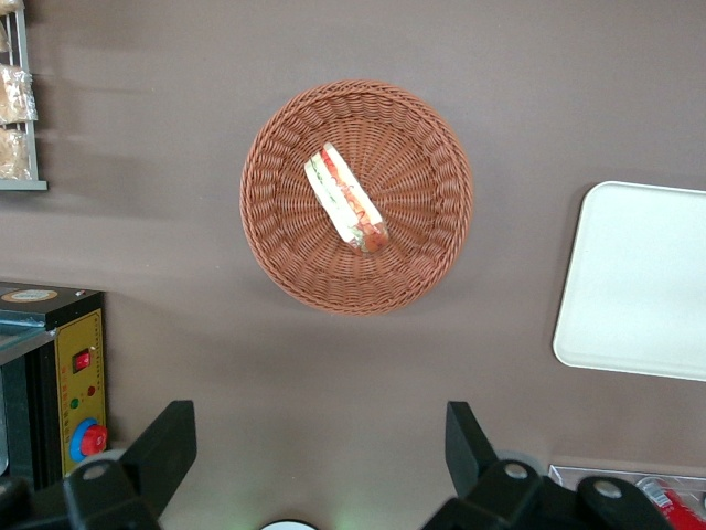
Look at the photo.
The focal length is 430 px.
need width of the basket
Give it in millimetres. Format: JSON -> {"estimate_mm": 289}
